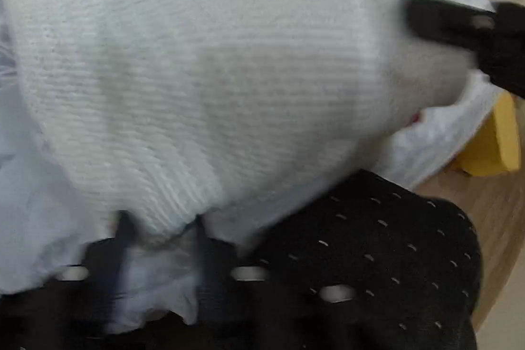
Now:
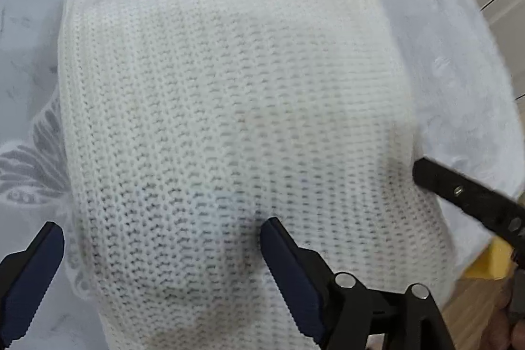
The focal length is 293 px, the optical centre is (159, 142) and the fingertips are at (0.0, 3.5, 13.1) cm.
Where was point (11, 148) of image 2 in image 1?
out of view
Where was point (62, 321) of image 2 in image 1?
[35, 195]
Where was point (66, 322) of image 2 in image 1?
[39, 195]
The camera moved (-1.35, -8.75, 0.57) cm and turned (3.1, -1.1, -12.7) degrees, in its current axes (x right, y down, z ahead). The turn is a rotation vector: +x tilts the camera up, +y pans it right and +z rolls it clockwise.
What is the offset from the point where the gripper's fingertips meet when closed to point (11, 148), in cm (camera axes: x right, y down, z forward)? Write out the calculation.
Match in image 1: out of view, so can't triangulate
Depth by eye ≈ 17.6 cm
Right of the camera ≈ -9.8 cm
Down from the camera ≈ 0.5 cm
Offset = (right, down, depth) − fingertips = (-9.8, 0.5, 17.6) − (0.0, 3.5, 13.1) = (-9.8, -3.0, 4.5) cm
Between the fingers? no
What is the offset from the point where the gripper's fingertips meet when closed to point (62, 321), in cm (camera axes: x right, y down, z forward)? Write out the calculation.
Match in image 1: (35, 195)
Lens distortion: too large to triangulate
Depth by eye ≈ 14.9 cm
Right of the camera ≈ -6.0 cm
Down from the camera ≈ 11.1 cm
Offset = (right, down, depth) − fingertips = (-6.0, 11.1, 14.9) − (0.0, 3.5, 13.1) = (-6.0, 7.6, 1.8) cm
Between the fingers? no
